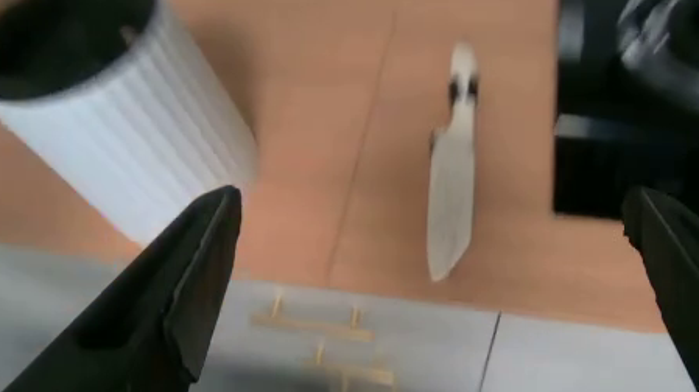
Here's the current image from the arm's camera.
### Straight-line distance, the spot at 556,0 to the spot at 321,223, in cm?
38.5

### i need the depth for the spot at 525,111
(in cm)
51.4

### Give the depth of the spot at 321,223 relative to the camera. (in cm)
49.3

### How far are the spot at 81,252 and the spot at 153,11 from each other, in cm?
27.0

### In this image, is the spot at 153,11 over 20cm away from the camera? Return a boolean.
true

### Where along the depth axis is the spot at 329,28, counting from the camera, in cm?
62.3

